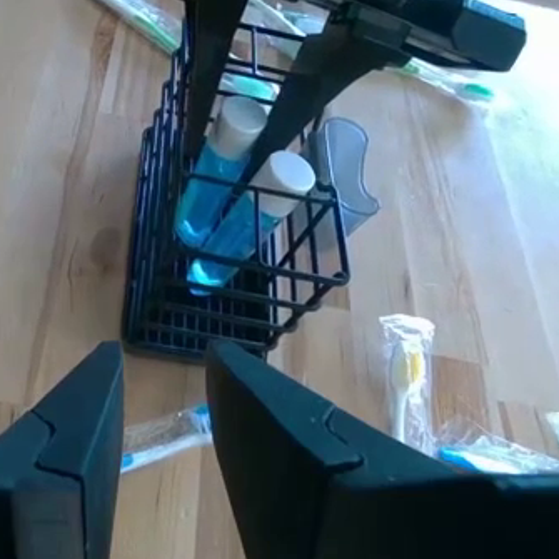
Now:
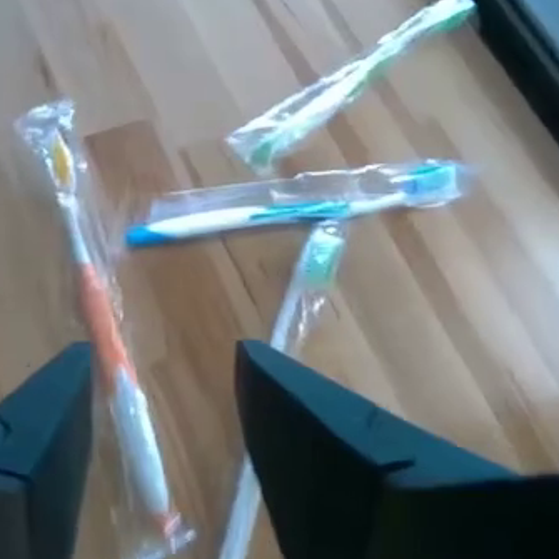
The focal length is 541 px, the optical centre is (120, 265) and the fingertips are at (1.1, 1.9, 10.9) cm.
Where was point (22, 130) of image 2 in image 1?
[383, 325]
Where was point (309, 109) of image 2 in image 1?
out of view
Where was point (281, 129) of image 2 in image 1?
out of view
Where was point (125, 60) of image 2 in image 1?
[474, 309]
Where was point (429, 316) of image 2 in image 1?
out of view
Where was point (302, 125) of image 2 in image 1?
out of view
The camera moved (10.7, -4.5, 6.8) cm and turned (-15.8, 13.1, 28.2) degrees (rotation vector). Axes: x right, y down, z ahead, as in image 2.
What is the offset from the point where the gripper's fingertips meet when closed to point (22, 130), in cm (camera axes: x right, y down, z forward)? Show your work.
Match in image 1: (383, 325)
Lens distortion: small
With the camera's turn undone = (383, 325) rotated by (15.8, -13.1, -28.2) degrees = (215, 84)
Shift in x = 215 - 22 = 193 px
Pixels from centre = 215 - 120 = 95 px
Depth = (focal length * move right - pixels from centre * move ahead) / shift = (541 * 10.7 - 95 * 6.8) / 193 = (5788.7 - 646) / 193 = 5142.7 / 193 = 26.6 cm
Right of the camera = (x - centre x) * depth / focal length = (22 - 120) * 26.6 / 541 = -4.8 cm
Down from the camera = (y - centre y) * depth / focal length = (130 - 265) * 26.6 / 541 = -6.6 cm
Offset = (right, down, depth) - fingertips = (-4.8, -6.6, 26.6) - (1.1, 1.9, 10.9) = (-5.9, -8.5, 15.7) cm
Between the fingers? no
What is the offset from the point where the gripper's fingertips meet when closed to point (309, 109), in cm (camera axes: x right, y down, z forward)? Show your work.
Match in image 1: out of view, so can't triangulate
Depth ≈ 29.7 cm
Right of the camera = (x - centre x) * depth / focal length = (309 - 120) * 29.7 / 541 = 10.4 cm
Down from the camera = (y - centre y) * depth / focal length = (109 - 265) * 29.7 / 541 = -8.6 cm
Offset = (right, down, depth) - fingertips = (10.4, -8.6, 29.7) - (1.1, 1.9, 10.9) = (9.3, -10.5, 18.8) cm
Between the fingers? no
